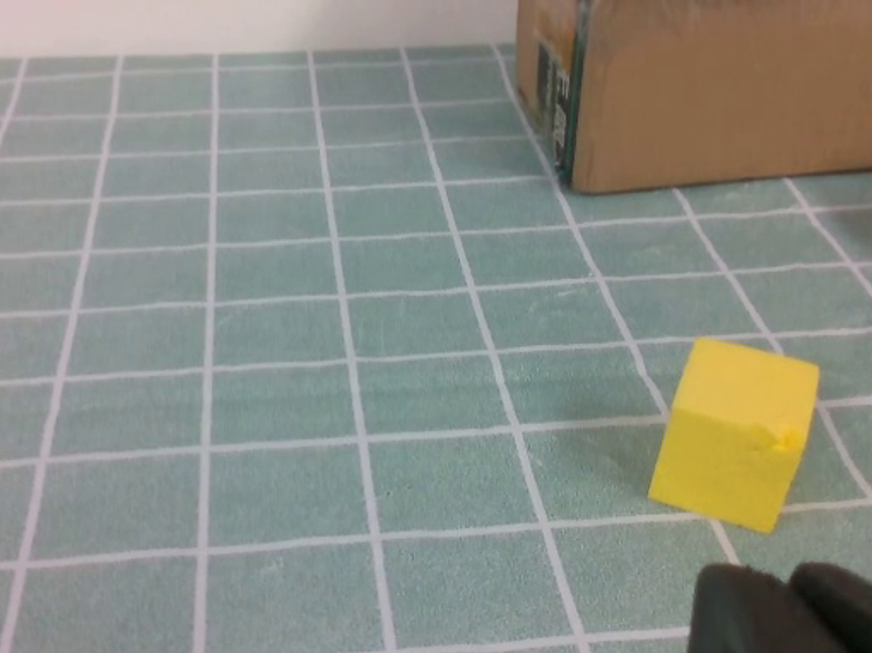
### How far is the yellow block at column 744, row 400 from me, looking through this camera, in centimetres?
That's 28.1 centimetres.

